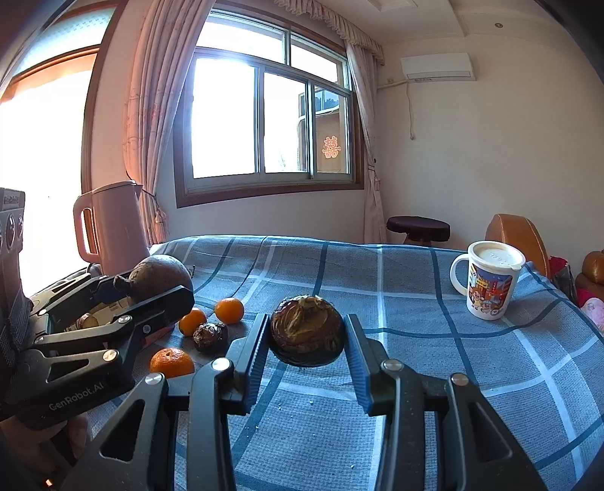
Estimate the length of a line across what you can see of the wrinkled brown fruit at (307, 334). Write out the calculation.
Actual span ~ 3.5 cm
Endpoints: (303, 367), (312, 296)
Span in pixels = sqrt((312 - 303)**2 + (367 - 296)**2) = 72 px
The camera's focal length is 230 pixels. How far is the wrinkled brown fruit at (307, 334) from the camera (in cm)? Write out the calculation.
Depth = focal length * actual span / span in pixels = 230 * 3.5 / 72 = 11.2 cm
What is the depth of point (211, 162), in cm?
128.4
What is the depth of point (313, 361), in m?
0.101
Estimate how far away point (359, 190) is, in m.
2.287
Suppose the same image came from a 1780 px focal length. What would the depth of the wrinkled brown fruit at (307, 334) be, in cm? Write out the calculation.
Depth = focal length * actual span / span in pixels = 1780 * 3.5 / 72 = 86.5 cm
